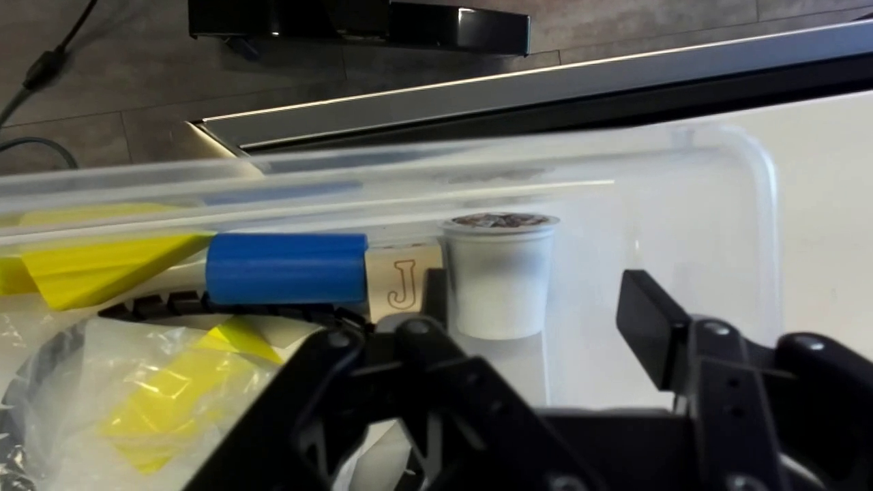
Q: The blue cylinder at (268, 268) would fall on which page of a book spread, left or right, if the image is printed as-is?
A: Left.
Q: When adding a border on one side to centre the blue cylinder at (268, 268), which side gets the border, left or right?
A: Left.
